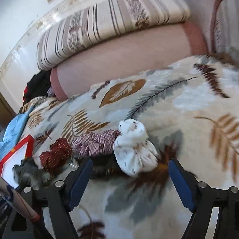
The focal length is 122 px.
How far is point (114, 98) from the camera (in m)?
0.35
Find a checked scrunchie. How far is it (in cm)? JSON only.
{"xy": [94, 142], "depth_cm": 20.3}
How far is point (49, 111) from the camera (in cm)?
49.3
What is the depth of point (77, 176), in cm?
8.1
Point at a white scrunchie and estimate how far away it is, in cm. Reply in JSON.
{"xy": [134, 154], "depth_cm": 16.8}
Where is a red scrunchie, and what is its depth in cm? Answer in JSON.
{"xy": [57, 152], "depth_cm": 22.7}
